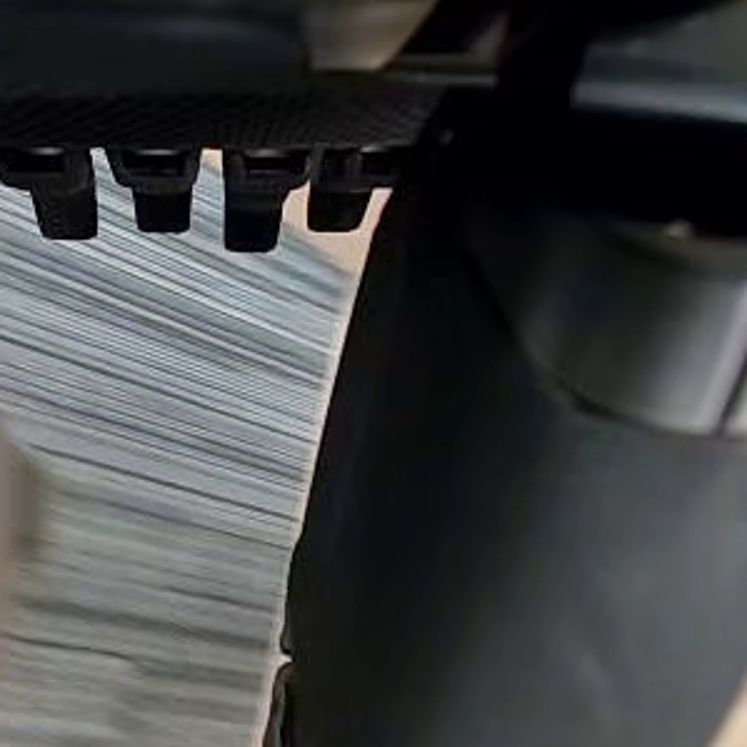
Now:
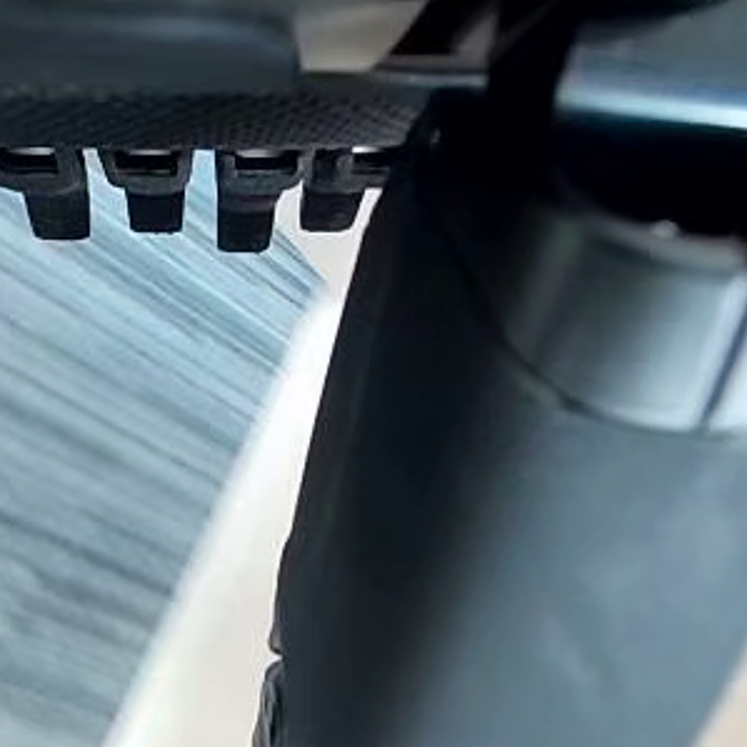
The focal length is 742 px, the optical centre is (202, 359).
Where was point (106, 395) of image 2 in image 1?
[158, 455]
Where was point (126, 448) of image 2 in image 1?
[191, 505]
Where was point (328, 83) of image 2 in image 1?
on the gripper
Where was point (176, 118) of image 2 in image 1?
on the gripper
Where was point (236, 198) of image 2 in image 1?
on the gripper
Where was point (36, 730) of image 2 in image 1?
out of view
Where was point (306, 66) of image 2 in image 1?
on the gripper
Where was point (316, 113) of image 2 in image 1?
on the gripper
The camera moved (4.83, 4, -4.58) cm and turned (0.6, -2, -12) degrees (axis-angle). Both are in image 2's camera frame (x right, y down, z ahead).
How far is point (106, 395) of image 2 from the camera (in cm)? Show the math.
In image 1: (158, 455)
Lens distortion: small
Without the rotation = (158, 455) rotated by (-0.6, 2, 12) degrees = (164, 454)
Disparity in y = 454 − 395 = 59 px
Pixels from centre = 454 − 359 = 95 px
Depth = (focal length × move down − pixels from centre × move ahead) / disparity = (742 × 4 − 95 × (-4.58)) / 59 = (2968 − (-435.1)) / 59 = 3403.1 / 59 = 57.7 cm
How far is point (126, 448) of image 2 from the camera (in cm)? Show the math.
In image 1: (191, 505)
Lens distortion: small
Without the rotation = (191, 505) rotated by (-0.6, 2, 12) degrees = (186, 510)
Disparity in y = 510 − 448 = 62 px
Pixels from centre = 510 − 359 = 151 px
Depth = (focal length × move down − pixels from centre × move ahead) / disparity = (742 × 4 − 151 × (-4.58)) / 62 = (2968 − (-691.58)) / 62 = 3659.58 / 62 = 59.0 cm
